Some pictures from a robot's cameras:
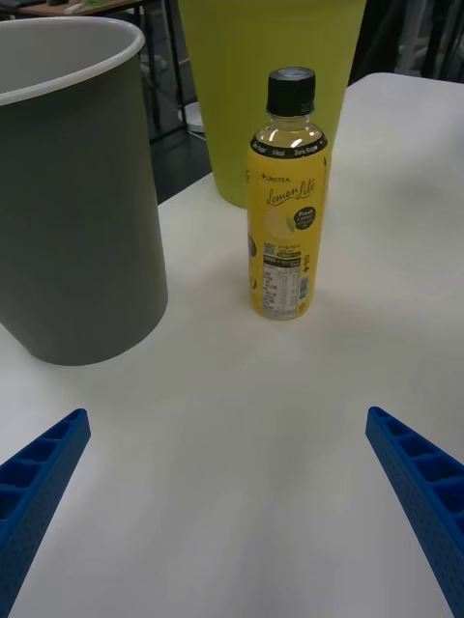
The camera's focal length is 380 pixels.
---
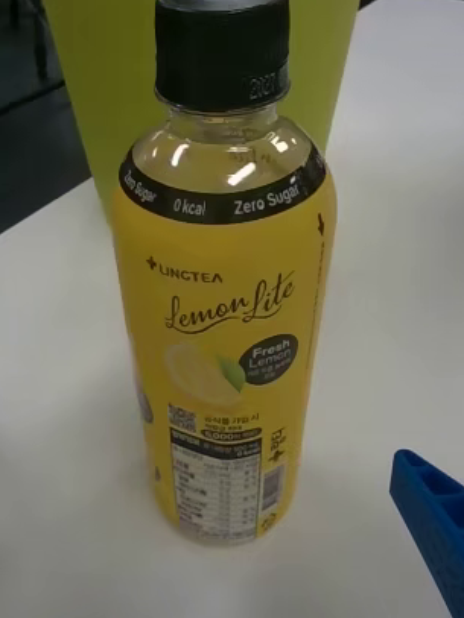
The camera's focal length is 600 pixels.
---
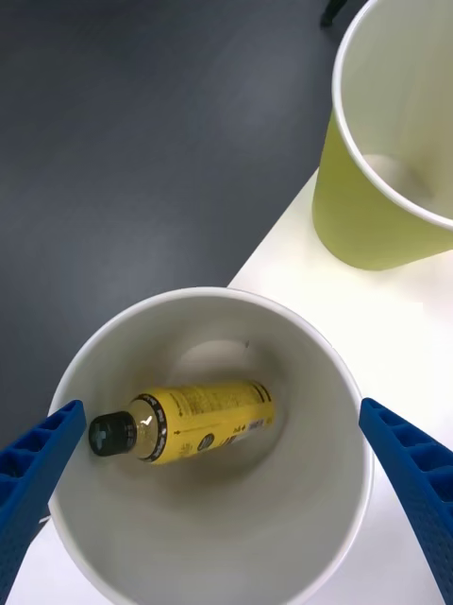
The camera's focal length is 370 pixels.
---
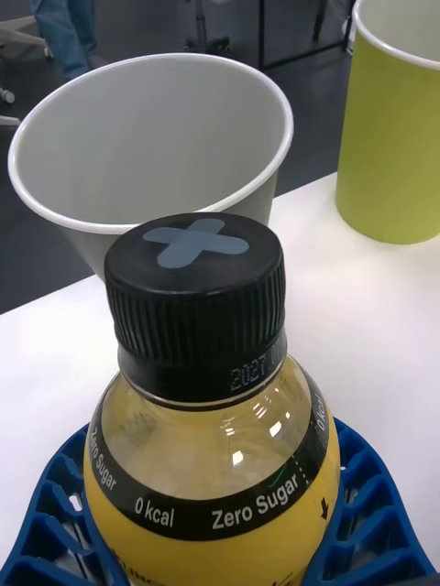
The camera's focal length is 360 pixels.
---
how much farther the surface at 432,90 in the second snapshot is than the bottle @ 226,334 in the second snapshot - 0.413 meters
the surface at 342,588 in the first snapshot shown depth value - 0.225 meters
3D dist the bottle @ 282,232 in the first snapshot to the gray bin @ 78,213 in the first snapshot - 0.146 meters
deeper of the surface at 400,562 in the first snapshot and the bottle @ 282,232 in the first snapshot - the bottle @ 282,232 in the first snapshot
